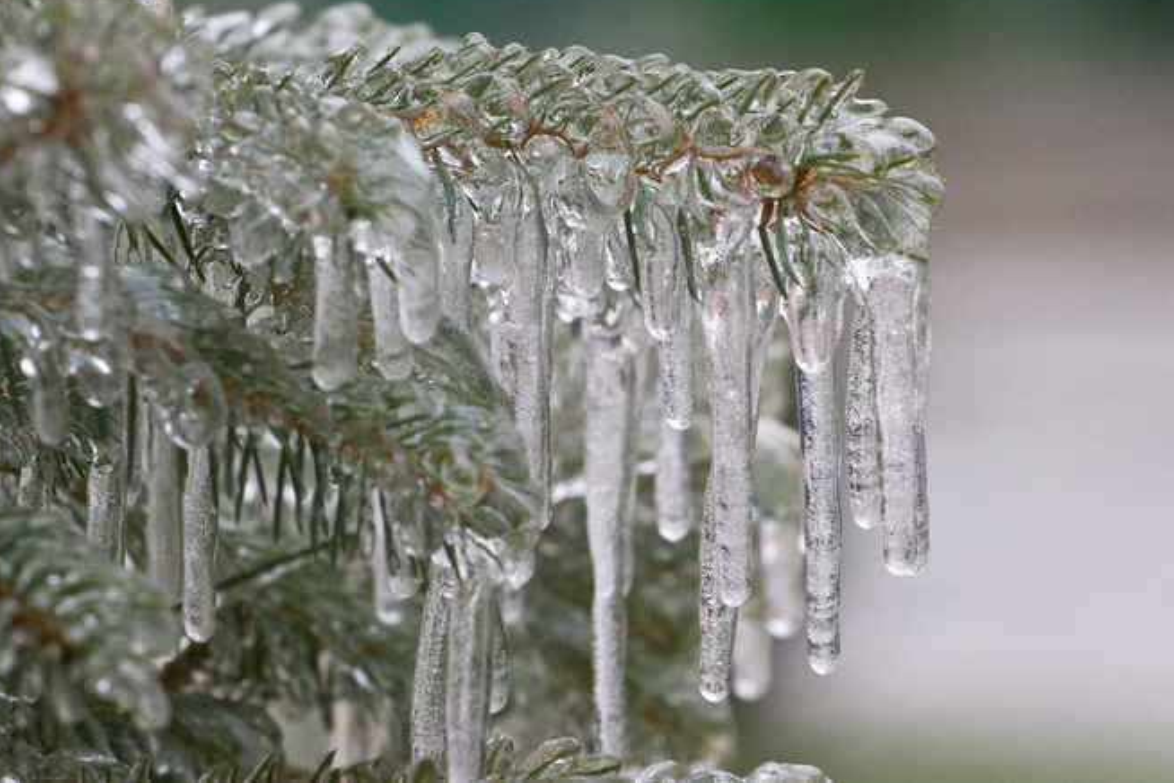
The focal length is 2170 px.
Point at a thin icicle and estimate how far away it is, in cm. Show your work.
Position in the image: (609, 510)
Edge pixels: (609, 751), (613, 309)
Size in pixels = √((613 - 609)² + (751 - 309)²) = 442 px
Real size ≈ 9.5 cm
Depth = focal length × real size / size in pixels = 2170 × 9.5 / 442 = 46.6 cm
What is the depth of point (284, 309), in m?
0.356
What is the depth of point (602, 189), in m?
0.352
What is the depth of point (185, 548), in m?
0.375
